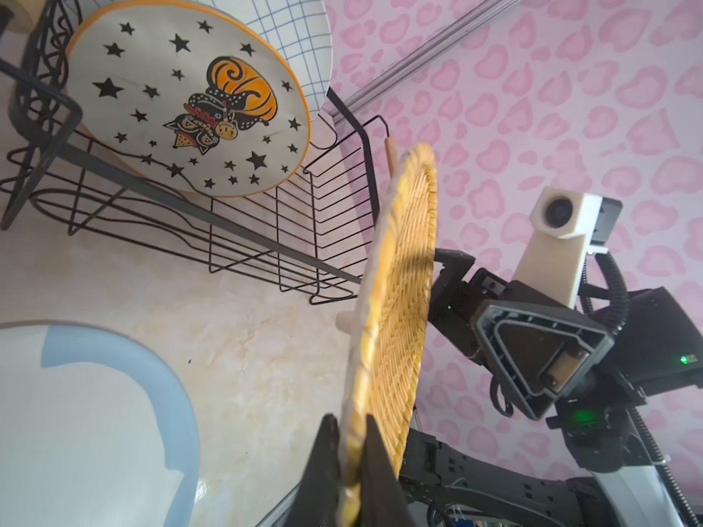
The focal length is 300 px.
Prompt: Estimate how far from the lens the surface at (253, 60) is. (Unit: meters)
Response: 0.262 meters.

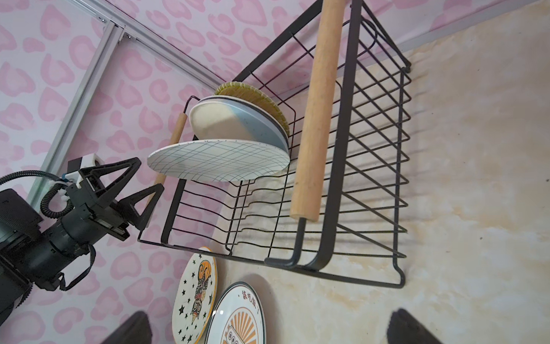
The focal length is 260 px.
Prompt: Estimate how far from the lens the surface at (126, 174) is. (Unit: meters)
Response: 0.365 meters.

